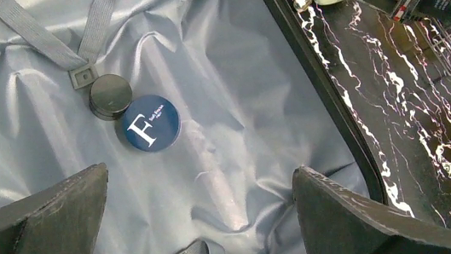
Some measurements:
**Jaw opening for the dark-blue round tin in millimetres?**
The physical width of the dark-blue round tin comes out to 62 mm.

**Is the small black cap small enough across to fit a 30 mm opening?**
No

